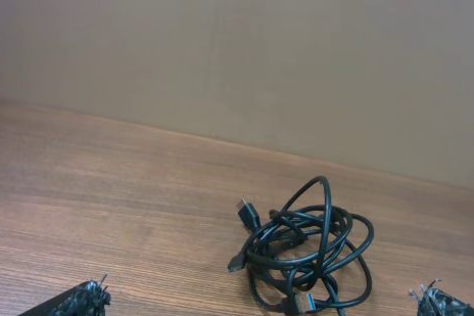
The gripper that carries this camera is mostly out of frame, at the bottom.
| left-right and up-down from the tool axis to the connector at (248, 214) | 2.1 cm left; 13.3 cm down |
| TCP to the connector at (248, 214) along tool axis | 26.9 cm |
